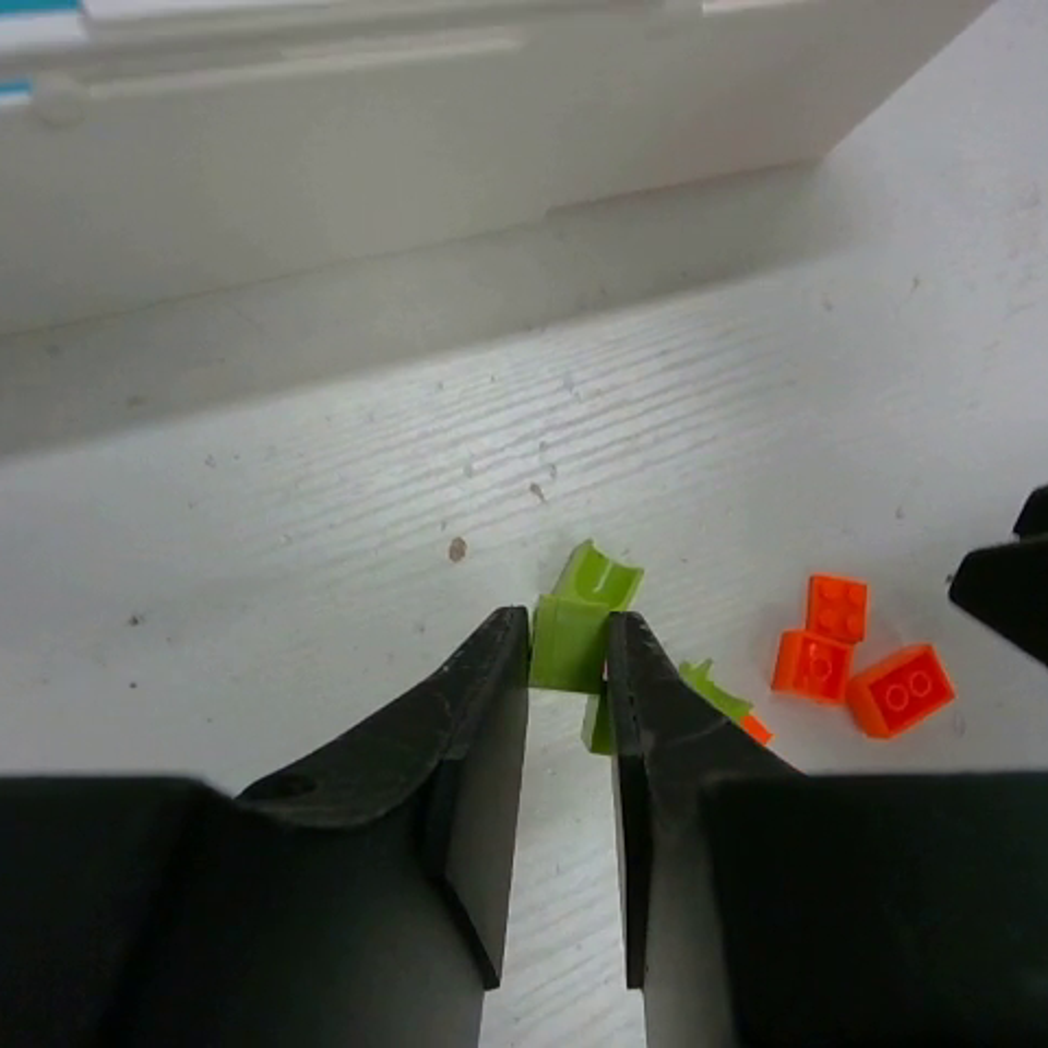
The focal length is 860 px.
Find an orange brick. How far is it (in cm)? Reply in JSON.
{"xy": [811, 667], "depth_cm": 21.4}
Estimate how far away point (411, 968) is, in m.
0.06
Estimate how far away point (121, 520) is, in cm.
18.3
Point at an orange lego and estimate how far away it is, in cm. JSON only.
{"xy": [902, 688], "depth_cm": 21.7}
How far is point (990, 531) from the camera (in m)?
0.25
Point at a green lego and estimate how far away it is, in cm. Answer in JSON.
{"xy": [597, 579], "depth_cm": 20.0}
